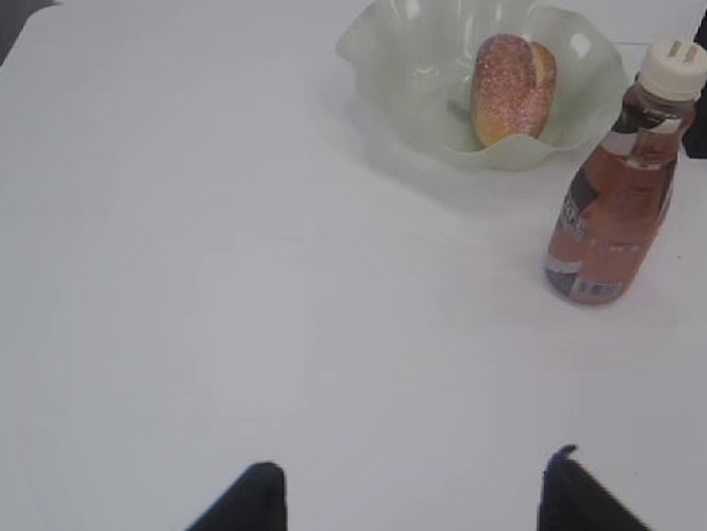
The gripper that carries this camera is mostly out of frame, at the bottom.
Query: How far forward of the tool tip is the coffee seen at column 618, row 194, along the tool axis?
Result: It's 29.1 cm.
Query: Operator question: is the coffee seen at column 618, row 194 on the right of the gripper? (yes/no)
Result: yes
